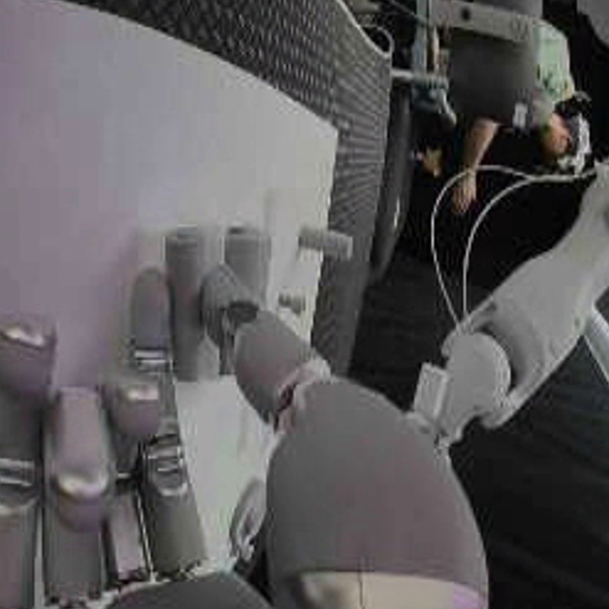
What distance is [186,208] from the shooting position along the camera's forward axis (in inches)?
5.64

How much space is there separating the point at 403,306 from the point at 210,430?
5.678 ft

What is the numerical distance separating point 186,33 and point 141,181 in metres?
0.06

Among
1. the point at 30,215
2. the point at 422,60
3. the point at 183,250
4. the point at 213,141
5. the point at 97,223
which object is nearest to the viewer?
the point at 30,215

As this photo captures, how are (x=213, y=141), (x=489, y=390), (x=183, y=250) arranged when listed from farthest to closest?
(x=489, y=390)
(x=213, y=141)
(x=183, y=250)

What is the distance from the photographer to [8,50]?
0.06 metres

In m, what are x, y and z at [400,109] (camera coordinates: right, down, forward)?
(0.402, -0.616, 1.274)

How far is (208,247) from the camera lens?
5.32 inches

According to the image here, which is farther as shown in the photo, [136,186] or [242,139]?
[242,139]

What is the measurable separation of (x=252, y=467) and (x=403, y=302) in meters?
1.68

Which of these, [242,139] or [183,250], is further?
[242,139]

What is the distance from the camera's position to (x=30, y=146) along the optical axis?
7.1 cm

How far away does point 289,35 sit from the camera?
221 mm

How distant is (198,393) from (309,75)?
22.2cm

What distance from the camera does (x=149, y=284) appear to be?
0.385 feet

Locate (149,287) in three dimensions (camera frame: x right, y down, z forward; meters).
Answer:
(-0.058, -0.007, 0.117)

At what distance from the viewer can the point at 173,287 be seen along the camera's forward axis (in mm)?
128

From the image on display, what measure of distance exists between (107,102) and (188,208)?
0.06m

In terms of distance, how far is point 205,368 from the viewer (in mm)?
146

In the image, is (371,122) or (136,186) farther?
(371,122)

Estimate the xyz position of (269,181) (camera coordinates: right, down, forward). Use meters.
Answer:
(-0.020, -0.065, 0.216)

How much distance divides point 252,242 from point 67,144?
0.09 m

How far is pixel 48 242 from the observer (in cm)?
8.2
